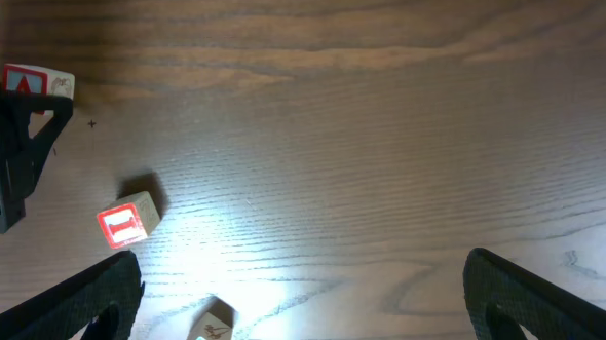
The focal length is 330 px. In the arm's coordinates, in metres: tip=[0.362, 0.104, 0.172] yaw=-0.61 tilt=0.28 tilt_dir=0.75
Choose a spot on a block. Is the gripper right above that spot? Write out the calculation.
Block: at (129, 218)
Spot straight below the gripper: (284, 162)
Offset right in the picture ≈ -0.115 m
Offset up in the picture ≈ -0.036 m
Picture right, in the arm's axes = (cos(yaw), sin(yaw)) = (cos(-0.61), sin(-0.61)) = (0.820, -0.573)
Picture up, in the arm's axes = (-sin(yaw), cos(yaw)) = (0.573, 0.820)
Move = offset right × picture right + offset up × picture up = -0.115 × (0.820, -0.573) + (-0.036) × (0.573, 0.820) = (-0.115, 0.036) m
Goal = tip + move = (0.362, 0.104) + (-0.115, 0.036) = (0.247, 0.140) m
Length of the move = √((-0.115)² + 0.036²) = 0.121 m
Lined up (within 0.02 m)? 0.121 ≥ 0.02, so no
